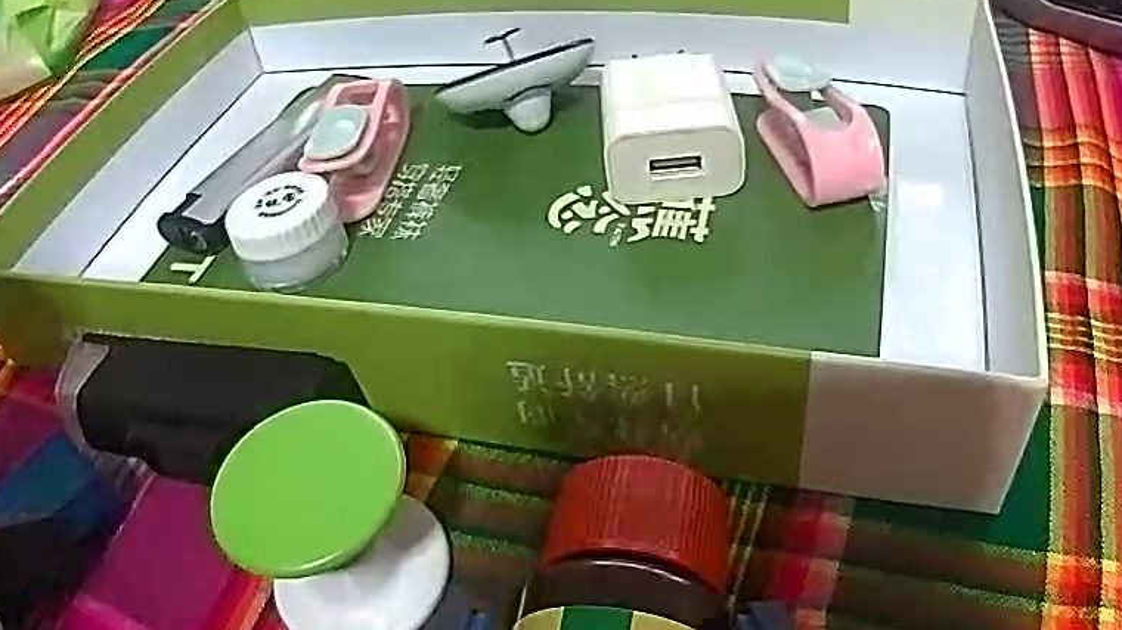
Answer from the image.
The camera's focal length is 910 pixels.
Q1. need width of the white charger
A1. 31 mm

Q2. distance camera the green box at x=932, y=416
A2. 136 mm

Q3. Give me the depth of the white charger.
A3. 202 mm

